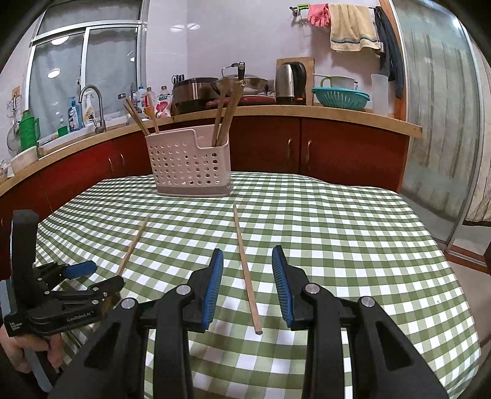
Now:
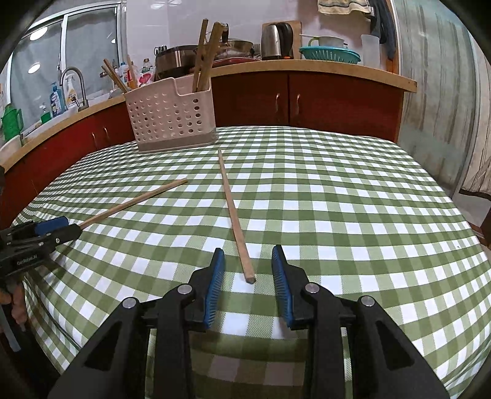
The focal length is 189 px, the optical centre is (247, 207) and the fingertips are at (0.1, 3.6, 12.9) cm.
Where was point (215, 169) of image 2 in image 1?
[231, 227]
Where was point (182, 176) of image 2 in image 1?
[201, 231]
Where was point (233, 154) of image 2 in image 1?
[247, 210]
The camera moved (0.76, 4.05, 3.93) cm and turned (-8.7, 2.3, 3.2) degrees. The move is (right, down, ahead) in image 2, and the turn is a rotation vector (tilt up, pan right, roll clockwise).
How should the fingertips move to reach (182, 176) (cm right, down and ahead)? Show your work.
In image 1: (201, 231)
Lens distortion: too large to triangulate
Estimated depth ≈ 24.9 cm
Right of the camera ≈ -9.0 cm
Down from the camera ≈ -4.3 cm
From the fingertips = (right, down, depth) - fingertips = (-9.0, -4.3, 24.9) - (0.1, 3.6, 12.9) = (-9.1, -7.9, 12.0) cm
Is that point where the fingertips would close? no
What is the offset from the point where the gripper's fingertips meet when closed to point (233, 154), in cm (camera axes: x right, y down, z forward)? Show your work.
In image 1: (247, 210)
Lens distortion: too large to triangulate
Estimated depth ≈ 29.3 cm
Right of the camera ≈ -2.1 cm
Down from the camera ≈ -8.4 cm
From the fingertips = (right, down, depth) - fingertips = (-2.1, -8.4, 29.3) - (0.1, 3.6, 12.9) = (-2.2, -12.0, 16.4) cm
Is that point where the fingertips would close? no
